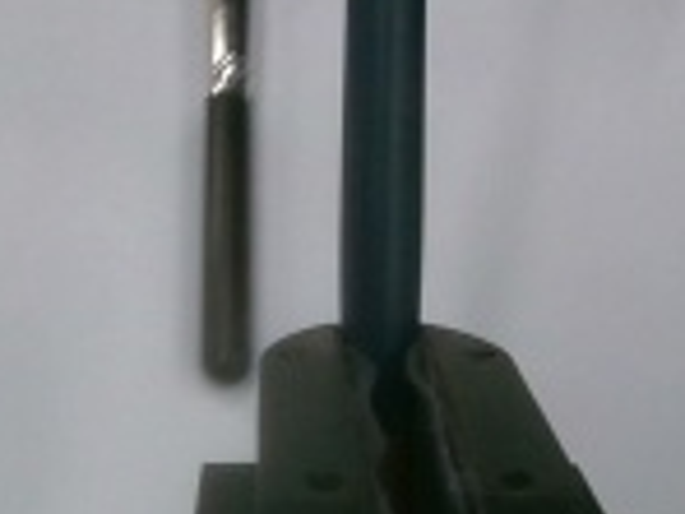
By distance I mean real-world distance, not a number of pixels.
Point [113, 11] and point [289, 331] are 10.2 centimetres apart.
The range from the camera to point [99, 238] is 23.8 centimetres.
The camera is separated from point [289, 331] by 23.5 centimetres.
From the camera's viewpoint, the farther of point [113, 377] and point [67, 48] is point [67, 48].
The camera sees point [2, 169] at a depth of 24.3 centimetres.
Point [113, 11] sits 27.0 centimetres from the camera.
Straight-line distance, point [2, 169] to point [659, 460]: 17.2 centimetres.
